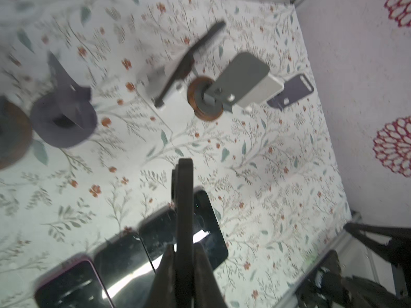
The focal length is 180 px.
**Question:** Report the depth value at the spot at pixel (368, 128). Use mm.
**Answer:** 619 mm from the camera.

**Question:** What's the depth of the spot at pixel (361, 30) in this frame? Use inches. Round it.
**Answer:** 22 in or so.

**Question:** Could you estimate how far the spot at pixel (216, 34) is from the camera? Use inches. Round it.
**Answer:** Somewhere near 7 in.

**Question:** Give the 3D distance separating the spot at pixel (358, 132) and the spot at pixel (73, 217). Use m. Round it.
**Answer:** I get 0.82 m.

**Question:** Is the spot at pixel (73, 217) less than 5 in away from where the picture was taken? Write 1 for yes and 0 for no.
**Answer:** 0

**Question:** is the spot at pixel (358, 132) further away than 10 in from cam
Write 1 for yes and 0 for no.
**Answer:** 1

